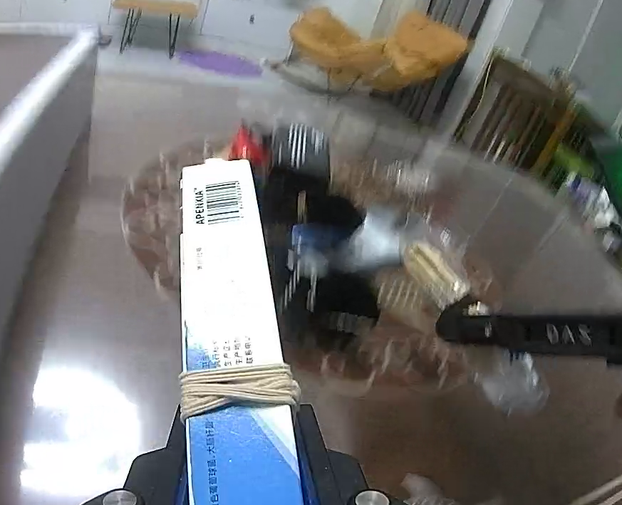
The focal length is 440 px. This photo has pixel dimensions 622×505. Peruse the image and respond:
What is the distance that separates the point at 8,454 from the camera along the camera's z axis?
6.32 inches

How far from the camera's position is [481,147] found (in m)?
2.578

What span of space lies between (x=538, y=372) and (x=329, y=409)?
240 millimetres

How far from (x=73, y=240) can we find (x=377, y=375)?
240mm

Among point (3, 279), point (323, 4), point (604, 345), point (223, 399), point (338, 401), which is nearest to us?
point (223, 399)

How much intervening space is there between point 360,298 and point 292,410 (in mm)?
200

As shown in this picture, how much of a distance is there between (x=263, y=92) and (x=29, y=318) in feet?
1.787

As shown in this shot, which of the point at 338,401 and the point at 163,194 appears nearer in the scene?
the point at 338,401

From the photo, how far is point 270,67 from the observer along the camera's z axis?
8.561ft

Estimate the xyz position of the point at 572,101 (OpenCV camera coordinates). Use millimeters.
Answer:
(1445, -849, 1989)

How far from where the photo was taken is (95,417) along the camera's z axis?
197 mm

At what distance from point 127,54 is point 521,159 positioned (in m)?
2.360

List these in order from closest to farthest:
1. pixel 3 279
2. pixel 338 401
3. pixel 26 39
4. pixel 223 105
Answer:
pixel 3 279 → pixel 338 401 → pixel 26 39 → pixel 223 105

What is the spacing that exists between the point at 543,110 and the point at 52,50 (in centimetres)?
248.4

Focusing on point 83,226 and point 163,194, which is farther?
point 163,194

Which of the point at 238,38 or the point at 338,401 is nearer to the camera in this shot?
the point at 338,401

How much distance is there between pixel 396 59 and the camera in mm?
2247

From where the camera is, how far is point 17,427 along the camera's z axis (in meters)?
0.174

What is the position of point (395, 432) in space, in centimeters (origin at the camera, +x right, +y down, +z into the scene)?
(5.8, 11.3, 26.2)

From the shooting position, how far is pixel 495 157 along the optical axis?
250.3 cm

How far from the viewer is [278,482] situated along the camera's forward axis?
0.078 m

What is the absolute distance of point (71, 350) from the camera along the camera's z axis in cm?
22.2

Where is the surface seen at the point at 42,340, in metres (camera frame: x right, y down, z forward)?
(-0.156, 0.049, 0.218)
